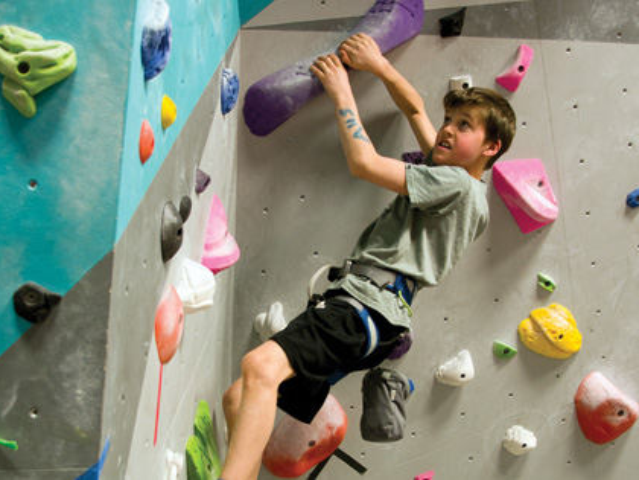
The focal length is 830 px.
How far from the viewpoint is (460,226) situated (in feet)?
7.18

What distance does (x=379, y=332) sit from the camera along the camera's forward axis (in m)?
2.16

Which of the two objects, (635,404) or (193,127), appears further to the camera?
(635,404)

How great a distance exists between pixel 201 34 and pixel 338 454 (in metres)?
1.47

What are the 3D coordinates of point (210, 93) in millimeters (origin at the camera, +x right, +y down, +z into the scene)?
(-279, -375, 2135)

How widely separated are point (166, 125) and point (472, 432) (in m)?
1.82

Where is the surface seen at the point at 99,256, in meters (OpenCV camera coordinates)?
(-0.35, 0.03, 1.33)

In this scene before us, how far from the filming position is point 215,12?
7.04 ft

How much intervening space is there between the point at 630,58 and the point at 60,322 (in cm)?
213

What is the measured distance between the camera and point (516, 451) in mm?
2945

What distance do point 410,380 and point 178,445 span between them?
3.33 ft

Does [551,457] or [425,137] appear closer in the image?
[425,137]

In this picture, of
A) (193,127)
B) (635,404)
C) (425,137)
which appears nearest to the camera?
(193,127)

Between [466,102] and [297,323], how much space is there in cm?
77

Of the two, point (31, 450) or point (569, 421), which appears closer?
point (31, 450)

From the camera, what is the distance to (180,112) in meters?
1.75

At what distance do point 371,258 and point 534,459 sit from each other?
1.29 meters

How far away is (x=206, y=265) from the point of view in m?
2.25

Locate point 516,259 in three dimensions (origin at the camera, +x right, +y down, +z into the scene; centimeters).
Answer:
(67, 7, 281)

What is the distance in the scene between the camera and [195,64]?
1.90 metres

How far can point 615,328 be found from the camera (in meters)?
2.93

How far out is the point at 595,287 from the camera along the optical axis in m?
2.88

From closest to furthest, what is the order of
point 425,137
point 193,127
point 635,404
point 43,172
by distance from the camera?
1. point 43,172
2. point 193,127
3. point 425,137
4. point 635,404
